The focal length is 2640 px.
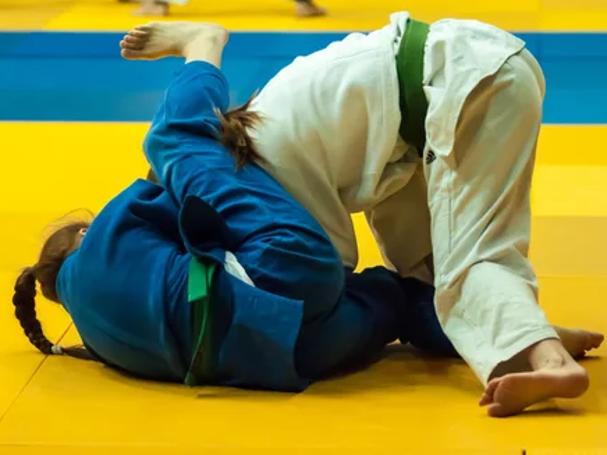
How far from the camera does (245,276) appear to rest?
485 cm

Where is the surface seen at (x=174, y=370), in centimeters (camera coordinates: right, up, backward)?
(-24, -27, -501)

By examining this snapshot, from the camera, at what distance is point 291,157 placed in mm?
5159

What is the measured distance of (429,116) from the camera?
4997 mm

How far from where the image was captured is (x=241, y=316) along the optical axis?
15.7 feet

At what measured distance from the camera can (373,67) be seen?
5168 millimetres

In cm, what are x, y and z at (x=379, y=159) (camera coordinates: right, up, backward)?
(15, 13, -514)

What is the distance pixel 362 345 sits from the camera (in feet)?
17.1

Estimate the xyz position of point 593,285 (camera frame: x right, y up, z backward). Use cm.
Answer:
(68, -14, -621)

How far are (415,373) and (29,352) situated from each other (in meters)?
0.83

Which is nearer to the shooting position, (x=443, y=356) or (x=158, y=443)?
(x=158, y=443)

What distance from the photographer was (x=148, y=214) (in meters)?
5.05

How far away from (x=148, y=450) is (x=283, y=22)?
23.6 ft

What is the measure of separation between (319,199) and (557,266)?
1452 mm

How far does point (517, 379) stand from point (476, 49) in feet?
2.58

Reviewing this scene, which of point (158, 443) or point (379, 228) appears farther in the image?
point (379, 228)

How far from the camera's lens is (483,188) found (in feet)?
16.4

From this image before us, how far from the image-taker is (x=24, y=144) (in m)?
8.89

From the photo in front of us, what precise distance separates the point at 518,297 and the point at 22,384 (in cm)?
100

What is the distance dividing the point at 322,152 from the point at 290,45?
5.97m
